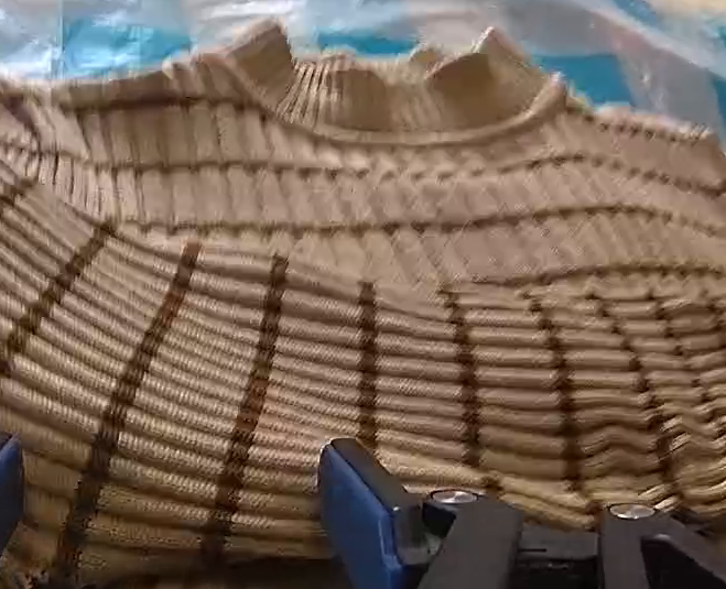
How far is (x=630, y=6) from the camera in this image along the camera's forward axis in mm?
493

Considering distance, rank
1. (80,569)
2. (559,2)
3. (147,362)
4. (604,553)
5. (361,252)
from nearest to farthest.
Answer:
(604,553), (80,569), (147,362), (361,252), (559,2)

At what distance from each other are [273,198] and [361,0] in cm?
16.5

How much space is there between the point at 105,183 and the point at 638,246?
19.4 centimetres

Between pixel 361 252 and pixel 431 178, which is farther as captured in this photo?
pixel 431 178

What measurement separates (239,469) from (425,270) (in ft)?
0.36

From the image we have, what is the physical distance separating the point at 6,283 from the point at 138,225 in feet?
0.21

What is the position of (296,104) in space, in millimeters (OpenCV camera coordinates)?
(-24, -73, 307)

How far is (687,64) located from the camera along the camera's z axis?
0.41 meters

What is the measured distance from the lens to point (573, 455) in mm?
207

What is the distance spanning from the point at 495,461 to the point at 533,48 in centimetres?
26.6

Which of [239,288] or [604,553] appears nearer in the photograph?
[604,553]

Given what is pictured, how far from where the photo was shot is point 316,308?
0.21 m

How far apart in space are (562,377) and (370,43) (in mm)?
204

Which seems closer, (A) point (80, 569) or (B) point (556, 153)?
(A) point (80, 569)

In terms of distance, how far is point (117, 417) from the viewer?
0.17 metres

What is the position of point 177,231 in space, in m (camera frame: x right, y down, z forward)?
(-0.057, -0.019, 0.247)

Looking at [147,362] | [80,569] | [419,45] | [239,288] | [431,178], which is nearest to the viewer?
[80,569]

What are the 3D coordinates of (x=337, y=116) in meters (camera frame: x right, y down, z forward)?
(-0.009, -0.068, 0.310)

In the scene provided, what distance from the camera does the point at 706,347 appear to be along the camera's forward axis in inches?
9.96

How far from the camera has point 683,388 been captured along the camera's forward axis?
0.23m

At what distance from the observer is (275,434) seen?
0.604ft

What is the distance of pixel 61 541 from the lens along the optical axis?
0.519ft
